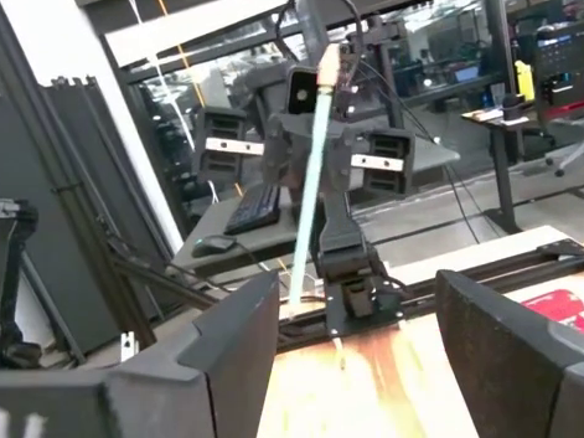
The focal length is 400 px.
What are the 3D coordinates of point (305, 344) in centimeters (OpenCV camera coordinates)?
(2.3, 20.2, 65.0)

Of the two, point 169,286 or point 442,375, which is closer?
point 442,375

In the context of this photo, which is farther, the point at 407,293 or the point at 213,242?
the point at 213,242

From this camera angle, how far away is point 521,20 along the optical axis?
123.77 inches

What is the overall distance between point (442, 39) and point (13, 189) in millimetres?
3415

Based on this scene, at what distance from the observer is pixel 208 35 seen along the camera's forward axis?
341.0 cm

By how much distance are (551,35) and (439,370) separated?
2.00 m

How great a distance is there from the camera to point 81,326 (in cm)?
272.4

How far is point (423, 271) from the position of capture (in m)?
0.74

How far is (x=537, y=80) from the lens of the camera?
1.91 metres

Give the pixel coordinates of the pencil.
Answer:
(315, 168)

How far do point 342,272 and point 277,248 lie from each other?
39.9 centimetres

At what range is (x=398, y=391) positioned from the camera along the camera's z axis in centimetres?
50.1

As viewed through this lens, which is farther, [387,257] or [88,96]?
[88,96]

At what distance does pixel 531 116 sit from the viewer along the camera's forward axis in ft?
6.67

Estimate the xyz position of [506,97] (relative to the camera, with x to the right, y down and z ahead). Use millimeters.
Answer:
(1222, -692, 2183)

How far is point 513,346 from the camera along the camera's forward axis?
0.07m

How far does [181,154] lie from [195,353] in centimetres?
380.5
